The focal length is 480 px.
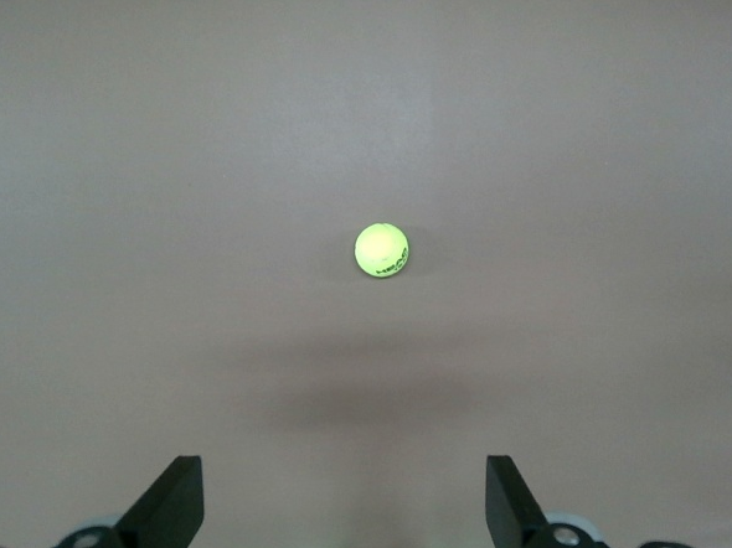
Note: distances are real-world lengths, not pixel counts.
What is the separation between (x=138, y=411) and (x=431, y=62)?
0.604 metres

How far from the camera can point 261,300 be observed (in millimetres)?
641

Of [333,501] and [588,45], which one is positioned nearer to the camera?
[588,45]

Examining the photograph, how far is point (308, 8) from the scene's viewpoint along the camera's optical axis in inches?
23.43

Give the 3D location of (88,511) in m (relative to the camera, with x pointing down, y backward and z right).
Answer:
(0.338, -0.680, -0.394)

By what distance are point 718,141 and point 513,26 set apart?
30.5cm

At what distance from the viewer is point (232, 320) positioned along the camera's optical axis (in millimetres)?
645

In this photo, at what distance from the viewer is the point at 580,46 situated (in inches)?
23.46

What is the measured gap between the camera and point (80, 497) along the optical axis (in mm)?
678

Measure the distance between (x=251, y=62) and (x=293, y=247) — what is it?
9.28 inches

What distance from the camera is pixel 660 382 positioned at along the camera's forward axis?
647mm

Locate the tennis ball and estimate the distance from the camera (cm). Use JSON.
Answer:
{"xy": [382, 249], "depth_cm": 58.2}

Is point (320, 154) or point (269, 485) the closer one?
point (320, 154)

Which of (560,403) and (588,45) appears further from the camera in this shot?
(560,403)

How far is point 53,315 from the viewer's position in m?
0.646

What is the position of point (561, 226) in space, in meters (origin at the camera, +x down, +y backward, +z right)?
(-0.062, -0.623, 0.256)

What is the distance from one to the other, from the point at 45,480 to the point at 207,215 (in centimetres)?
44.4

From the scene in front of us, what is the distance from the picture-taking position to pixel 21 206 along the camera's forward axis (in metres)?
0.629
